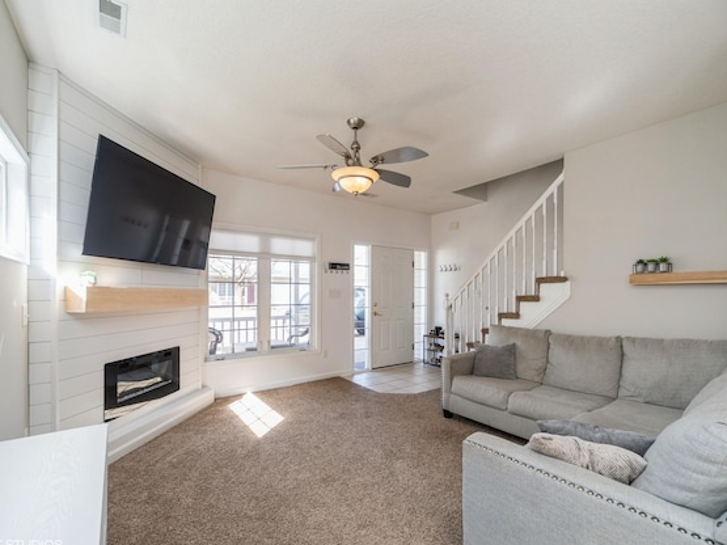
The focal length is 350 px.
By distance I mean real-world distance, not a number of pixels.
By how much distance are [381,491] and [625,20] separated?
119 inches

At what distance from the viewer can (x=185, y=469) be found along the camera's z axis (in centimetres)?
252

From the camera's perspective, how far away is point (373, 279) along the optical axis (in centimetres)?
563

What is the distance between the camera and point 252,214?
4460 millimetres

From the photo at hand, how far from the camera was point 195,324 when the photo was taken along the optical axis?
3.92 meters

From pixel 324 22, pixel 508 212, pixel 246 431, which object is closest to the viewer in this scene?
pixel 324 22

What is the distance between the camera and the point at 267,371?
4.49 m

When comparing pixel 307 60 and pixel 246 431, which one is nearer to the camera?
pixel 307 60

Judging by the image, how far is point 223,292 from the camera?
4.29 metres

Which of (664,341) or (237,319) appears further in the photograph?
(237,319)

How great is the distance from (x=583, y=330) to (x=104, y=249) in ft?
13.7

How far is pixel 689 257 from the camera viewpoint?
8.87 feet

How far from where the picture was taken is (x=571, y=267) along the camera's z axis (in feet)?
11.2

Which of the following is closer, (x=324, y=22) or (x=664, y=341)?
(x=324, y=22)

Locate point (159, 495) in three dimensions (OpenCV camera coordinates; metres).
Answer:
(-1.26, 1.39, 2.21)

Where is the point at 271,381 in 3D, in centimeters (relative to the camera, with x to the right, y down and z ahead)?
(-117, 141, 451)

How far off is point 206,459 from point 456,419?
7.19ft

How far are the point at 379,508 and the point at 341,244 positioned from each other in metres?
3.69

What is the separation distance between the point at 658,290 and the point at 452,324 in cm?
231

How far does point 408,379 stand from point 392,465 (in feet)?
8.14

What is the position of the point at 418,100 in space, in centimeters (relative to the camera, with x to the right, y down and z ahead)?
(42, -128, 258)

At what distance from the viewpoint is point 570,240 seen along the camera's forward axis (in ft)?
11.3

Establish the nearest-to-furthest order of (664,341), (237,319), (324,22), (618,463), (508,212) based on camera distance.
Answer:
(618,463) → (324,22) → (664,341) → (237,319) → (508,212)
